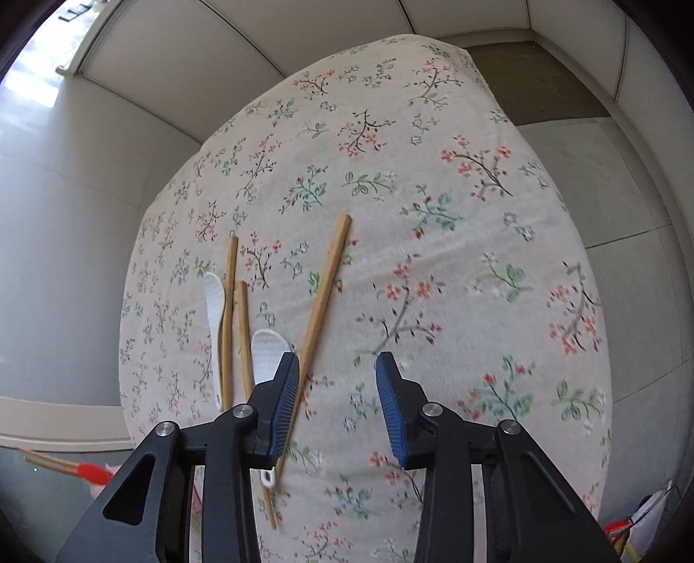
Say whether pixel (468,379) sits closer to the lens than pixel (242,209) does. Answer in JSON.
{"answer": true}

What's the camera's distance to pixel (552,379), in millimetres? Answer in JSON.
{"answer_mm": 111}

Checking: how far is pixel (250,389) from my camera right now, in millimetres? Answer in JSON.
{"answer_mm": 206}

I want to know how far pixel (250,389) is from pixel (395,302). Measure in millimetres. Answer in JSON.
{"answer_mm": 140}

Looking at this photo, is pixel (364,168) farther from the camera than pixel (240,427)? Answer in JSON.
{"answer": true}

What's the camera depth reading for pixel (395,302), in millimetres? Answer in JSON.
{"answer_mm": 169}

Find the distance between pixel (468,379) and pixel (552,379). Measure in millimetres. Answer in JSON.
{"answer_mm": 54}

